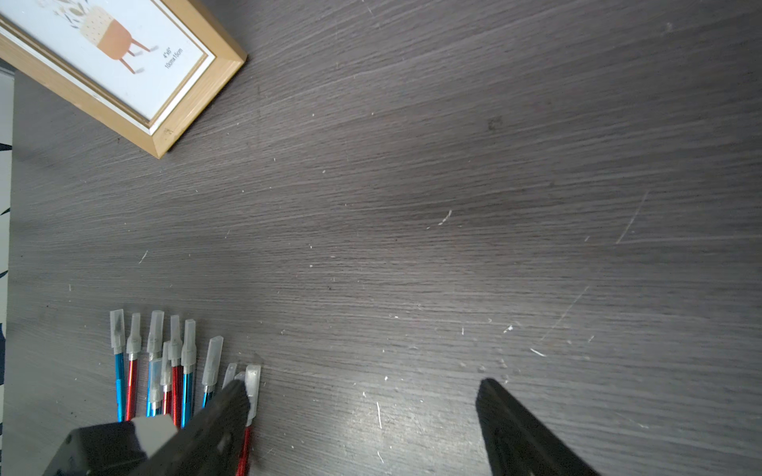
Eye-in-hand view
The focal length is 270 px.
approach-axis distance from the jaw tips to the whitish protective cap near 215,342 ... 5 inches
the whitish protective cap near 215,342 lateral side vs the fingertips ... Left
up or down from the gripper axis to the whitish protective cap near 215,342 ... Down
